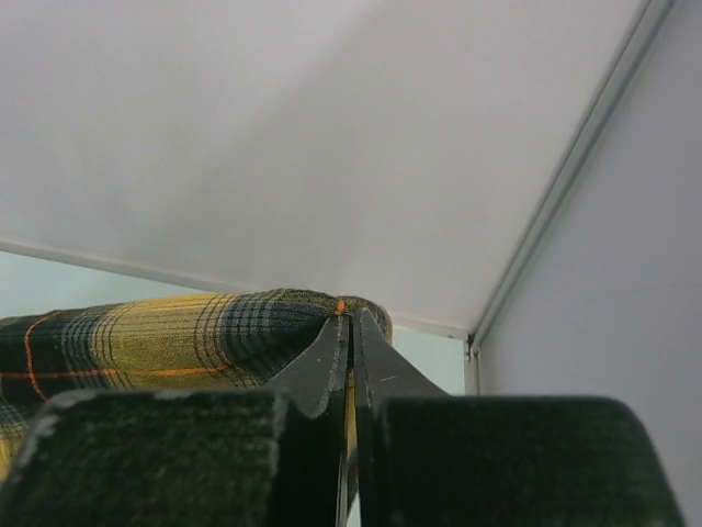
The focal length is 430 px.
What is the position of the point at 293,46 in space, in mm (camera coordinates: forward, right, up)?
(530, -72, 259)

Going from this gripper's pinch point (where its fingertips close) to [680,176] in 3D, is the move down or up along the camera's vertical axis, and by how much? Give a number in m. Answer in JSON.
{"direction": "up", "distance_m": 0.091}

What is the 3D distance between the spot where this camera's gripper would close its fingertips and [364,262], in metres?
0.62

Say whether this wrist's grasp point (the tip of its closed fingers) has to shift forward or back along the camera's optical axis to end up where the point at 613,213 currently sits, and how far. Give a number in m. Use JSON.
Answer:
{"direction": "forward", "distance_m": 0.331}

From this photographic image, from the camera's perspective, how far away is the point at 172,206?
74.4 cm

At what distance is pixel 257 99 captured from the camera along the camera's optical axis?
1.919 feet

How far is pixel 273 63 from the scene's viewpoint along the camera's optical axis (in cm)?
54.7

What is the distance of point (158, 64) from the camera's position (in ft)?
1.87

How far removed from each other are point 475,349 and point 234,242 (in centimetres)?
50.8

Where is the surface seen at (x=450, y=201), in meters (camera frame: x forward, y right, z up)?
(0.655, 0.148, 0.086)

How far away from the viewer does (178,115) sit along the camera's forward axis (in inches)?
24.40

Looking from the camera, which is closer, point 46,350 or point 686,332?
point 46,350

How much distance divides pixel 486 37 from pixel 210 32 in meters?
0.33

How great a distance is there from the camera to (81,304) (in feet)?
2.61

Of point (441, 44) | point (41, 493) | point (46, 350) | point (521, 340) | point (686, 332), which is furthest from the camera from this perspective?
point (521, 340)

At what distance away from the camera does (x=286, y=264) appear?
0.80m

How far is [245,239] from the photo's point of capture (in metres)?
0.77

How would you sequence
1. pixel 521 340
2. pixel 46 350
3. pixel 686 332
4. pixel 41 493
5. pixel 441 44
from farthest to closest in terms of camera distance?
pixel 521 340 → pixel 441 44 → pixel 686 332 → pixel 46 350 → pixel 41 493

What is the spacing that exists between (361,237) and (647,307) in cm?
43.1

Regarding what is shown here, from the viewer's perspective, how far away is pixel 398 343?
0.83 metres

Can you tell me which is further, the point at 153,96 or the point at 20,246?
the point at 20,246

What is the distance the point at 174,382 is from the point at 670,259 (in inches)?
16.60

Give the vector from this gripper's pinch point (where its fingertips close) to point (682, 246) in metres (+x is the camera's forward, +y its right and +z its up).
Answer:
(0.223, 0.291, 0.026)

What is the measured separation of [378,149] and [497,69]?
0.597 ft

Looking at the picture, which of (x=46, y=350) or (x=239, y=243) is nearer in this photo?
(x=46, y=350)

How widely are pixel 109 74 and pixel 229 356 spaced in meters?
0.61

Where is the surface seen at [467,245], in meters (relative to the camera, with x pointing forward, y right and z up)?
(0.709, 0.190, 0.021)
